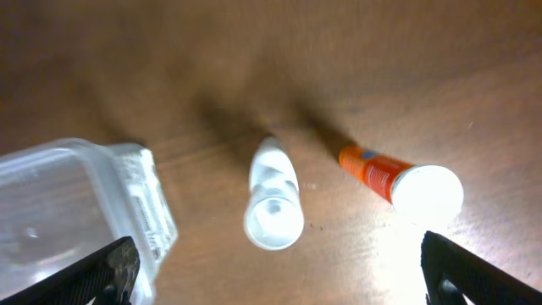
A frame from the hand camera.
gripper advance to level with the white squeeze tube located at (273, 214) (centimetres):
5.6
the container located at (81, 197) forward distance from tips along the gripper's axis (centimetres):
16.5
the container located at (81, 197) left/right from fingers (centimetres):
left: 19.5
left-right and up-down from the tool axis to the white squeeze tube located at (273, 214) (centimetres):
right: 0.3, then down: 2.7
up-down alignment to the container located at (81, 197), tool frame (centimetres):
down: 9.0
